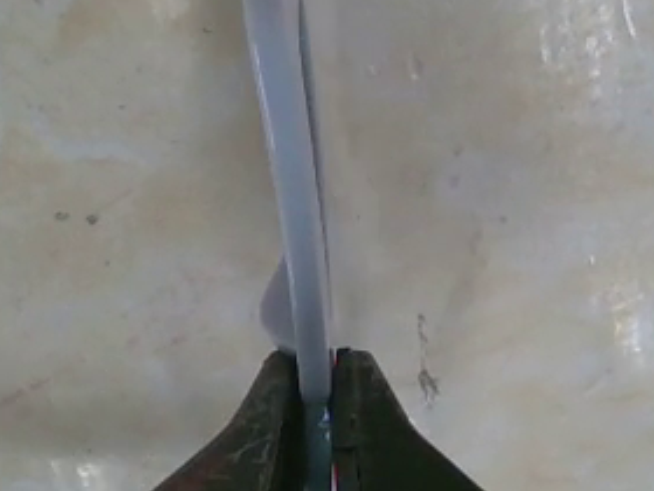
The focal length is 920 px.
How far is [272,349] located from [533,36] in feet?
0.261

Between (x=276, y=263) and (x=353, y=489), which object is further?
(x=276, y=263)

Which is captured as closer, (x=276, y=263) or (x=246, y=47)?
(x=246, y=47)

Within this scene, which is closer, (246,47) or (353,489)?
(353,489)

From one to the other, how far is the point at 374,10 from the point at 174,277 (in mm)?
64

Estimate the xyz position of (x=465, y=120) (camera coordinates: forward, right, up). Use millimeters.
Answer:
(158, 24, 22)

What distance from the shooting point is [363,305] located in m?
0.179

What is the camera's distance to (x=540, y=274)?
17.6 cm

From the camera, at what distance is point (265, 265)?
174 mm

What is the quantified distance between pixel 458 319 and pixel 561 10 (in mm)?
64

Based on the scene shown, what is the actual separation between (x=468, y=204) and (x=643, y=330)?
4.8cm

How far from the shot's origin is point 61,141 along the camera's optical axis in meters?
0.160

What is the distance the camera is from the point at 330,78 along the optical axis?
0.154 m

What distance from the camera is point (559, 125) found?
0.159 m

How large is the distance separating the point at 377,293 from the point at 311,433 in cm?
7.4

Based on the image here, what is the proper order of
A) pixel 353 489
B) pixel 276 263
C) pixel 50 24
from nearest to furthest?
pixel 353 489 → pixel 50 24 → pixel 276 263

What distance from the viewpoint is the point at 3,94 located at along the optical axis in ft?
0.509

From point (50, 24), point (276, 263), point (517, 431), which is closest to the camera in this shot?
point (50, 24)

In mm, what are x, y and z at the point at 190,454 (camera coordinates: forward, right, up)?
(200, -30, -45)

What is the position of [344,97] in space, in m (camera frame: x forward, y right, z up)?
(0.156, 0.003, 0.025)

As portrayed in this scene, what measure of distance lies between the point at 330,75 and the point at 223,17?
0.066 feet

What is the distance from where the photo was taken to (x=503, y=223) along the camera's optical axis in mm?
170

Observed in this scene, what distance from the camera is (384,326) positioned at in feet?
0.597
